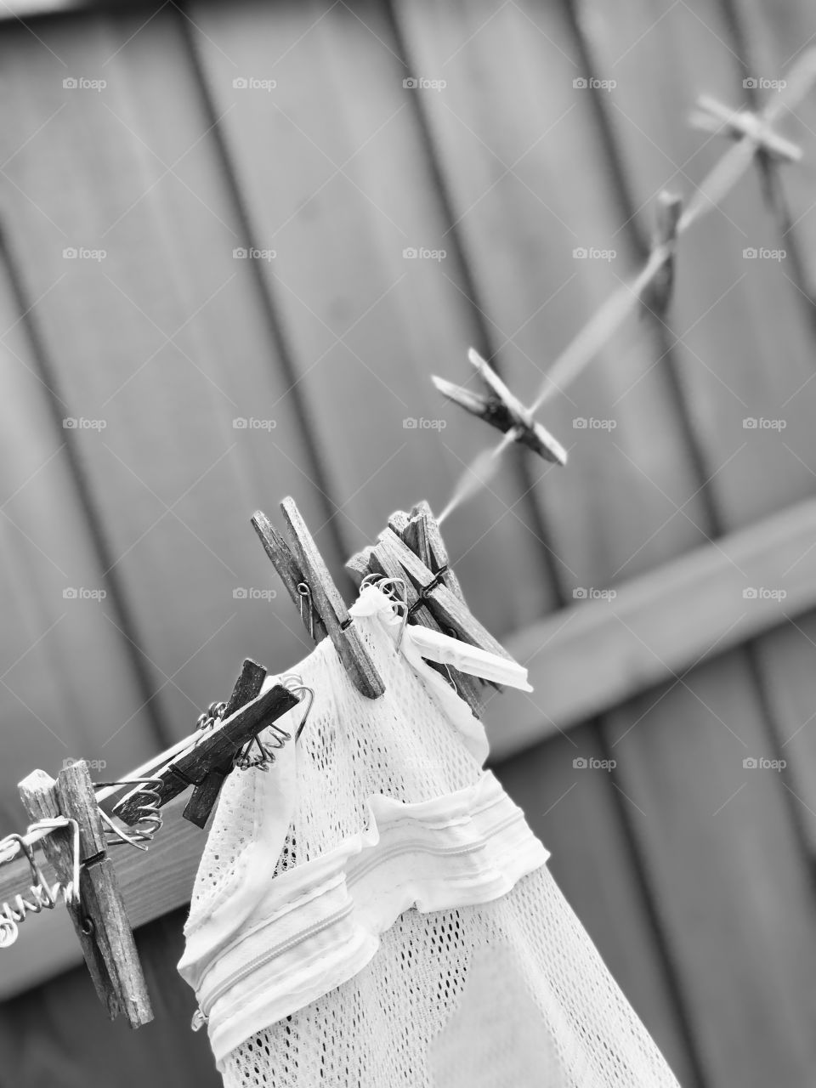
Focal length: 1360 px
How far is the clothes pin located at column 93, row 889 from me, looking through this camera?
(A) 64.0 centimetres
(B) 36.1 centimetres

B

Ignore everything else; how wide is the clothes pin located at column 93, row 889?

1.4 centimetres

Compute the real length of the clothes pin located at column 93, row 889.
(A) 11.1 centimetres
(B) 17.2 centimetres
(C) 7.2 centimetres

C

